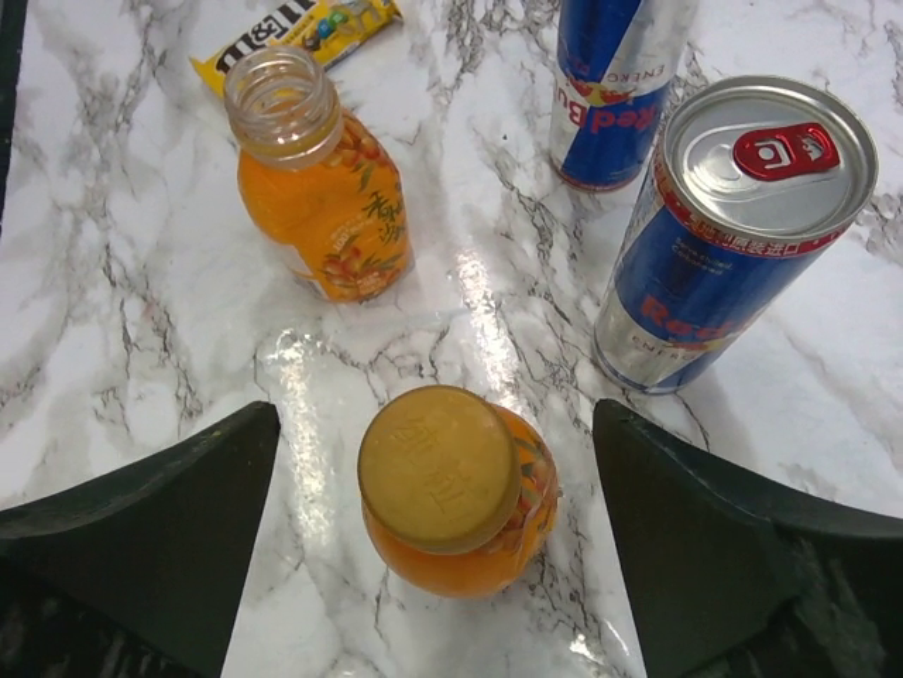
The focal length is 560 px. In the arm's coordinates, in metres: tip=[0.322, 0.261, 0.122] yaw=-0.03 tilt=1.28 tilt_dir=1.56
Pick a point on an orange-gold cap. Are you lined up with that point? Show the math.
Orange-gold cap: pixel (438, 459)
Going straight down, the gripper lands at: (432, 415)
Offset right in the picture ≈ 0.002 m
Offset up in the picture ≈ -0.014 m
Picture right, in the arm's axes = (cos(yaw), sin(yaw)) = (cos(-0.03), sin(-0.03)) = (1.000, -0.030)
Picture up, in the arm's axes = (-sin(yaw), cos(yaw)) = (0.030, 1.000)
Move = offset right × picture right + offset up × picture up = 0.002 × (1.000, -0.030) + (-0.014) × (0.030, 1.000) = (0.002, -0.014) m
New position = tip + move = (0.322, 0.261) + (0.002, -0.014) = (0.324, 0.247) m
Length of the move = √(0.002² + (-0.014)²) = 0.014 m
Lined up (within 0.02 m)? 0.014 < 0.02, so yes
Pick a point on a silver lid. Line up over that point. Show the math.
Silver lid: pixel (766, 154)
Going straight down, the gripper lands at: (432, 415)
Offset right in the picture ≈ 0.087 m
Offset up in the picture ≈ 0.057 m
Picture right, in the arm's axes = (cos(yaw), sin(yaw)) = (cos(-0.03), sin(-0.03)) = (1.000, -0.030)
Picture up, in the arm's axes = (-sin(yaw), cos(yaw)) = (0.030, 1.000)
Move = offset right × picture right + offset up × picture up = 0.087 × (1.000, -0.030) + 0.057 × (0.030, 1.000) = (0.089, 0.054) m
New position = tip + move = (0.322, 0.261) + (0.089, 0.054) = (0.411, 0.315) m
Length of the move = √(0.089² + 0.054²) = 0.104 m
Lined up already (within 0.02 m)? 0.104 ≥ 0.02, so no
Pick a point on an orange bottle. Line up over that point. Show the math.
Orange bottle: pixel (318, 182)
Going straight down, the gripper lands at: (432, 415)
Offset right in the picture ≈ -0.047 m
Offset up in the picture ≈ 0.099 m
Picture right, in the arm's axes = (cos(yaw), sin(yaw)) = (cos(-0.03), sin(-0.03)) = (1.000, -0.030)
Picture up, in the arm's axes = (-sin(yaw), cos(yaw)) = (0.030, 1.000)
Move = offset right × picture right + offset up × picture up = -0.047 × (1.000, -0.030) + 0.099 × (0.030, 1.000) = (-0.044, 0.100) m
New position = tip + move = (0.322, 0.261) + (-0.044, 0.100) = (0.278, 0.361) m
Length of the move = √((-0.044)² + 0.100²) = 0.109 m
Lined up already (within 0.02 m)? 0.109 ≥ 0.02, so no
